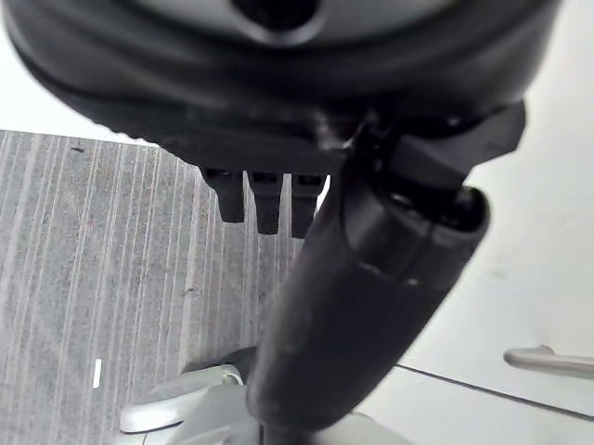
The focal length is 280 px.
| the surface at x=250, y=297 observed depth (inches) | 24.2 |
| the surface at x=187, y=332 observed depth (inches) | 22.7 |
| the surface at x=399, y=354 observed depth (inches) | 2.7 |
